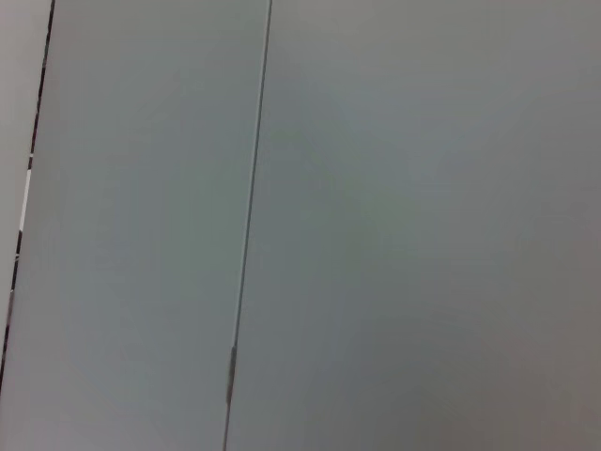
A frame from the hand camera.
The depth of the point at [256, 63] is 52.8cm.
Comparing the point at [309, 365] and the point at [100, 385], the smaller distance from the camera belongs to the point at [309, 365].
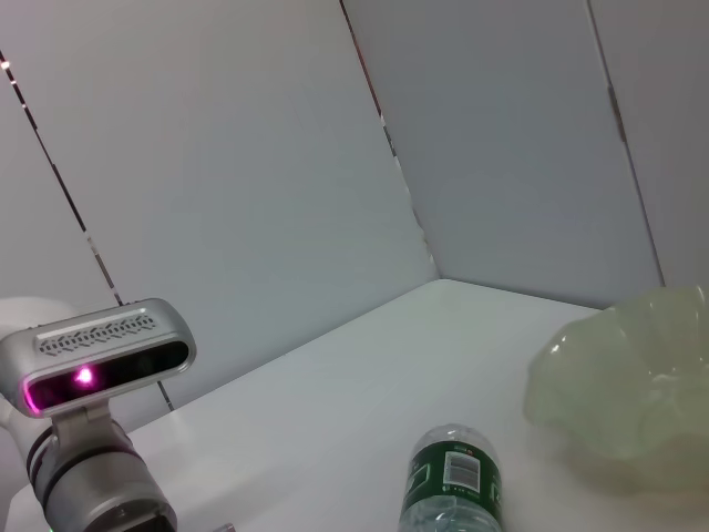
The depth of the point at [551, 438] is 49.5cm.
Comparing the point at [417, 391] and the point at [622, 339], the smaller distance from the camera belongs to the point at [622, 339].
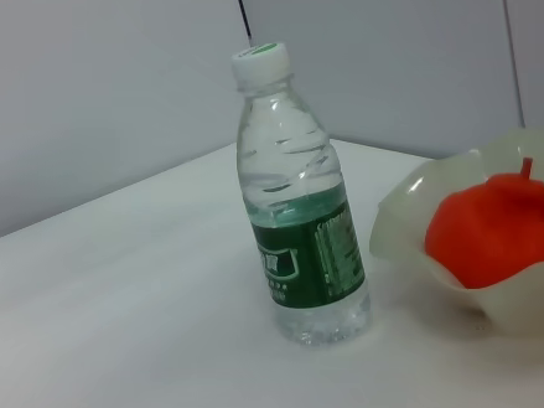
The depth of the point at [56, 160] is 84.3cm.
Comparing the point at [476, 20] and the point at [99, 252], the smaller distance from the camera belongs to the point at [476, 20].
